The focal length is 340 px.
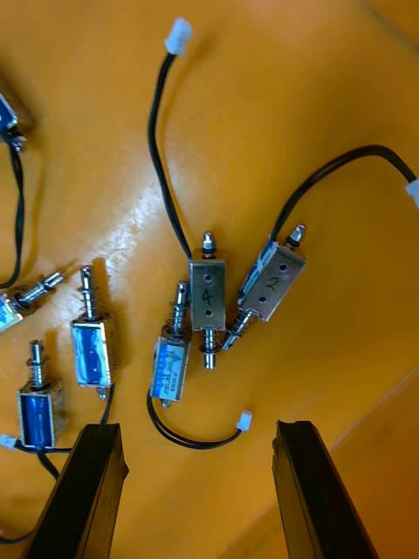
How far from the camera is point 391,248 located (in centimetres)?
13.9

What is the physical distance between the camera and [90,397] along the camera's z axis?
16.7 centimetres

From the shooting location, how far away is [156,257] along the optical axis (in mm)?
146

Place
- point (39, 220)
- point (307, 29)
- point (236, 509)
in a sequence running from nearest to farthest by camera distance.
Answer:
point (307, 29) → point (39, 220) → point (236, 509)

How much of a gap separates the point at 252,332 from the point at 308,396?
42 mm

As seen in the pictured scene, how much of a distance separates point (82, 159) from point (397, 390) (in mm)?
170

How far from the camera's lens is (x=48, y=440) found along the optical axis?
15.7cm

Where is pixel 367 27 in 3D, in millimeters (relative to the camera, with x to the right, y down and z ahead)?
(58, -86, 119)

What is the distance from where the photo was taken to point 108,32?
4.92 inches

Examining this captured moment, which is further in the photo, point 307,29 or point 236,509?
point 236,509

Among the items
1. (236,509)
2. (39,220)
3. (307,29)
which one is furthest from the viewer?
(236,509)

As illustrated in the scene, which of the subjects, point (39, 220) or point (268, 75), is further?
point (39, 220)

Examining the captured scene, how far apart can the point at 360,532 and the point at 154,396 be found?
0.096 meters

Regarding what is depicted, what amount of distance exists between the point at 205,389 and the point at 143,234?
3.08 inches

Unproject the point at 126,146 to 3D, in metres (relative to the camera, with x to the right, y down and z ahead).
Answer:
(-0.030, -0.049, 0.135)

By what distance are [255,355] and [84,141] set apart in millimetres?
116

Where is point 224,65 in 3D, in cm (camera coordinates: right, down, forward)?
(0.9, -7.5, 12.5)

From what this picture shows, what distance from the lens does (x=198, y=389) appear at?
0.532 ft

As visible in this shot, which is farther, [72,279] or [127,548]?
[127,548]

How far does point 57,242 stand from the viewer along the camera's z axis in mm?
147

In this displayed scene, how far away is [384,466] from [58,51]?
0.209 meters

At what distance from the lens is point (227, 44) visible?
12.3cm

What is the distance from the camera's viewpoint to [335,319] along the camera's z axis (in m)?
0.148
